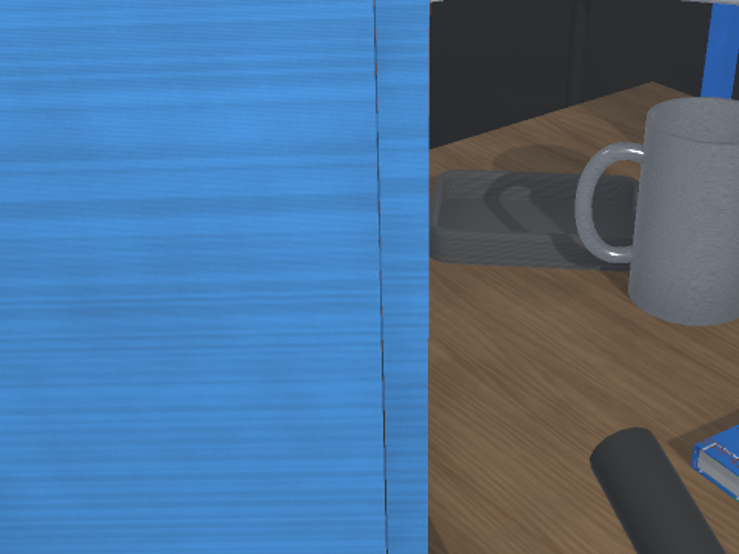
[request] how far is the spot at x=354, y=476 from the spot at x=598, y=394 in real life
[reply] 27.4 centimetres
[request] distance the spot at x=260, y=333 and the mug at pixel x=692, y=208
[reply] 36.5 centimetres
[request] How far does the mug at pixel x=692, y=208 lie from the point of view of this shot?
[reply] 62.4 centimetres
